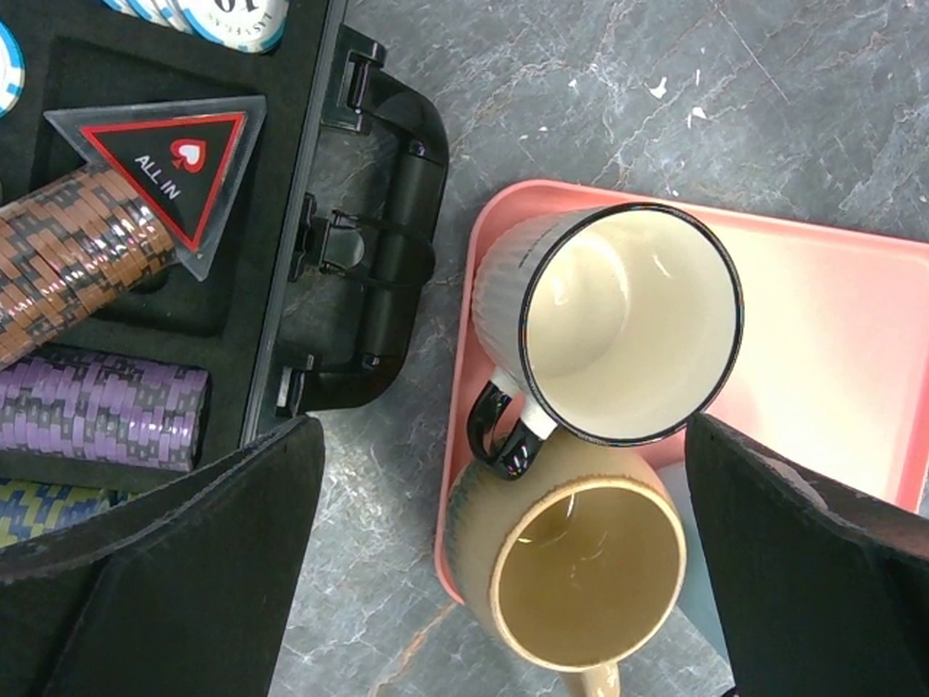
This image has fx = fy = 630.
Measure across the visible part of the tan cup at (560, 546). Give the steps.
Actual size ≈ 10.4 cm
Opposite edges: (457, 482), (668, 614)
Size in the image = √((668 − 457)² + (614 − 482)²) = 249 px
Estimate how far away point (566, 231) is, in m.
0.213
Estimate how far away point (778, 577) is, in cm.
9.9
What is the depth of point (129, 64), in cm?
21.3
